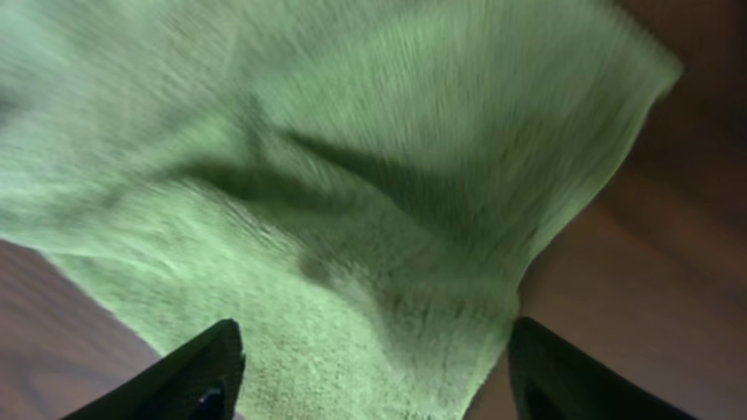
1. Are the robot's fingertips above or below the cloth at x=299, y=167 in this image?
The robot's fingertips appear below the cloth at x=299, y=167 in the image.
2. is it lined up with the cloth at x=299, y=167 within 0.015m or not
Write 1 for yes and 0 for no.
0
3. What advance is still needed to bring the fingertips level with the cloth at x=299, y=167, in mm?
The cloth at x=299, y=167: 78mm.
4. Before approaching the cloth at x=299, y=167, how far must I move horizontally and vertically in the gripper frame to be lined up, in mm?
You'd move 30mm left and 21mm up.
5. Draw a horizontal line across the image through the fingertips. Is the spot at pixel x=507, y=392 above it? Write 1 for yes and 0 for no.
0.
